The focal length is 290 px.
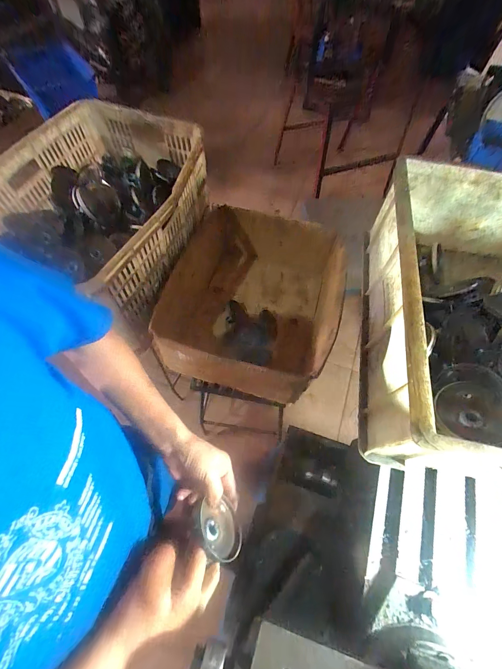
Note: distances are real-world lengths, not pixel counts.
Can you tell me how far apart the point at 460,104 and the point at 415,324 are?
1.90 meters

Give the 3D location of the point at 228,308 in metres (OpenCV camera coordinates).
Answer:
(-0.064, -0.074, 0.831)

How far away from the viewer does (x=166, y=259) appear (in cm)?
70.2

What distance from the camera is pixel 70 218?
2.094 feet

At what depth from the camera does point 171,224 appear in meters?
0.66

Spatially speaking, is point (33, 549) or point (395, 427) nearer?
point (33, 549)

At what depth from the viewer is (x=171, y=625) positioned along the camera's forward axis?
27.5cm

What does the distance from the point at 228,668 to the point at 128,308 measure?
1.861 feet

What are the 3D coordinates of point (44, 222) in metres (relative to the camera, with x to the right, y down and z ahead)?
(-0.454, -0.245, 0.640)

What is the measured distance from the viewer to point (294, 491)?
1.820 feet

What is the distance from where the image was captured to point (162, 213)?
23.20 inches

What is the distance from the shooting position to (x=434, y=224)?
56.4 centimetres

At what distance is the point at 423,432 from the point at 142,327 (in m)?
0.60

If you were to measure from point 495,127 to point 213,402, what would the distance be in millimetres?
1751

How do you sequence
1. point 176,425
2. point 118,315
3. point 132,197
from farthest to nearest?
point 132,197
point 118,315
point 176,425

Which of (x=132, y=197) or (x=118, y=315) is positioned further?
(x=132, y=197)

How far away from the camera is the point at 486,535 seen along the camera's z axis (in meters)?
0.38

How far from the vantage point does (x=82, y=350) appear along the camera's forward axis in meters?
0.38

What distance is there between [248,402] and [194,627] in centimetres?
77.8

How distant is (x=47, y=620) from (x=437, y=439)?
35.8 cm

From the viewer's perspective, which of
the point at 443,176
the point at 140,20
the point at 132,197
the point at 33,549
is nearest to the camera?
the point at 33,549

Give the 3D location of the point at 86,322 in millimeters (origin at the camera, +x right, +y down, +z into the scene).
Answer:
(-194, -14, 344)

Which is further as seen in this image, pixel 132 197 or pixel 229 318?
pixel 229 318
